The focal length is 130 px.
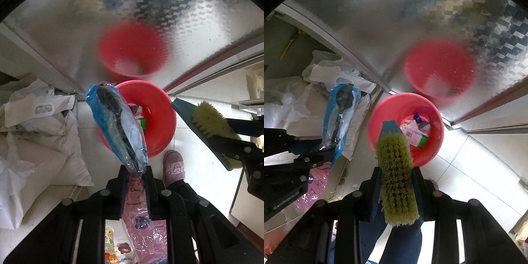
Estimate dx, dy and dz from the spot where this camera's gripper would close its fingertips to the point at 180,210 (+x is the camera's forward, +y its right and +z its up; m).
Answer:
(-0.075, 0.023, -0.004)

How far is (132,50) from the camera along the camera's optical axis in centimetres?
17.6

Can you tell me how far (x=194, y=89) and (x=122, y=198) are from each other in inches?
18.29

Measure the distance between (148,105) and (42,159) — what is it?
0.384 metres

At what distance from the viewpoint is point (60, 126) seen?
0.360m

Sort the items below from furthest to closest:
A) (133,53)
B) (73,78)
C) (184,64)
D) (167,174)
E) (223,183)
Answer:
(223,183) → (167,174) → (73,78) → (184,64) → (133,53)

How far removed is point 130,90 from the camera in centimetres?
35.3

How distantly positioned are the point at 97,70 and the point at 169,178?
52.0 cm

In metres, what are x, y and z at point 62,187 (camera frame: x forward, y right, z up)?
(0.365, -0.256, -0.199)

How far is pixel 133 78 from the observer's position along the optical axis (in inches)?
12.47

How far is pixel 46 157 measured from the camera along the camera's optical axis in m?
0.288

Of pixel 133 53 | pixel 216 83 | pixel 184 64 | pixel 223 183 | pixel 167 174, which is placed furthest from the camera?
pixel 223 183

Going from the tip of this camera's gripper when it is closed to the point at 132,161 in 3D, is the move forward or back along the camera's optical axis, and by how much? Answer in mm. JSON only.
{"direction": "back", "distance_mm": 31}

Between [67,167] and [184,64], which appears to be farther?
[67,167]

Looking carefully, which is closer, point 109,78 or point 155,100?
point 109,78

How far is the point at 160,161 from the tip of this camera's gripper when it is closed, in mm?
463

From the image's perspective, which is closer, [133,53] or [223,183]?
[133,53]

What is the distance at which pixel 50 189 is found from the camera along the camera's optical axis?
0.328 m

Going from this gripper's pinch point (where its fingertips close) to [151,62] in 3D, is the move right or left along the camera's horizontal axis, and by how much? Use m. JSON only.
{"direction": "right", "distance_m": 0.035}

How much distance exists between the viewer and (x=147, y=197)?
0.252 ft

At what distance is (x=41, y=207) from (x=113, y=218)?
334 millimetres

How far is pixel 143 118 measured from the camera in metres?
0.477

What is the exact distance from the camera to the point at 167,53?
0.603 feet

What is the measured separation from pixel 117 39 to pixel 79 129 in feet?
1.397

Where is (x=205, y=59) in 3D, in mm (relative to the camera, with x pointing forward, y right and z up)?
(182, 143, 146)

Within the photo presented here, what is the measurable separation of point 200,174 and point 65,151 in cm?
68.0

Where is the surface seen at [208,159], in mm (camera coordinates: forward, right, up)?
(599, 442, -155)
